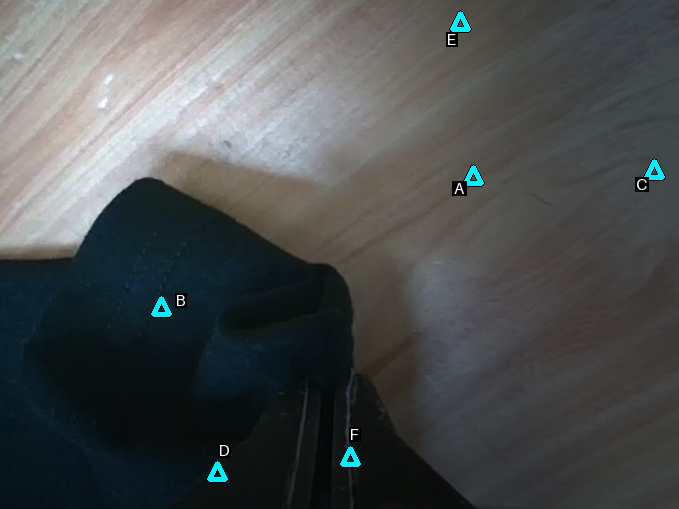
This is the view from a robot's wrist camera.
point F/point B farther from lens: point B
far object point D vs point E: point E
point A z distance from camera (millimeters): 167
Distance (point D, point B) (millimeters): 95
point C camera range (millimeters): 160
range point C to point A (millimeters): 36
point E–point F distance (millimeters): 94
